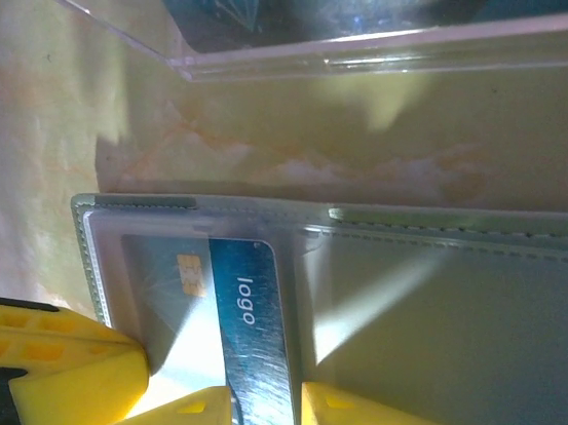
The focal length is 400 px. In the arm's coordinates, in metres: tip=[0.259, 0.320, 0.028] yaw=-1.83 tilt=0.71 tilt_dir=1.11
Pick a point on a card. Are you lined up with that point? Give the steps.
Card: pixel (258, 339)
Where the gripper would land if lowered straight down: (284, 388)
Error right in the image ≈ -0.007 m
Error up in the image ≈ 0.012 m
Image right, in the arm's axes = (cos(yaw), sin(yaw)) = (cos(-1.83), sin(-1.83)) = (-0.256, -0.967)
Image up, in the arm's axes = (-sin(yaw), cos(yaw)) = (0.967, -0.256)
Move = error right * image right + error up * image up = -0.007 * (-0.256, -0.967) + 0.012 * (0.967, -0.256) = (0.013, 0.004) m
New position = tip + move = (0.259, 0.320) + (0.013, 0.004) = (0.272, 0.324) m
Length of the move = sqrt(0.013^2 + 0.004^2) = 0.014 m
Lined up (within 0.02 m)? 0.014 < 0.02, so yes
